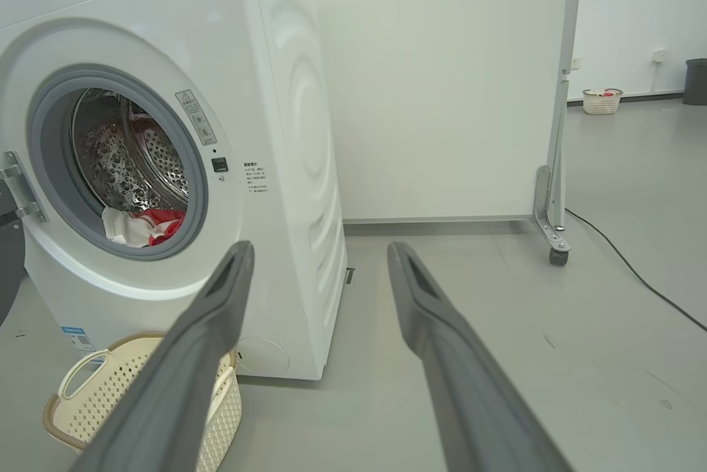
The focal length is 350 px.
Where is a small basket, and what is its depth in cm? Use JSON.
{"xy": [600, 97], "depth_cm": 246.3}
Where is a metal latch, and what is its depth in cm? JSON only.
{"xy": [11, 170], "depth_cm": 59.0}
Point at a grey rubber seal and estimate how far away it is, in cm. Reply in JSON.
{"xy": [70, 198], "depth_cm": 63.8}
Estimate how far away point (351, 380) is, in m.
0.710
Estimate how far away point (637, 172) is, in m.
1.434
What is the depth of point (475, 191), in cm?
106.3
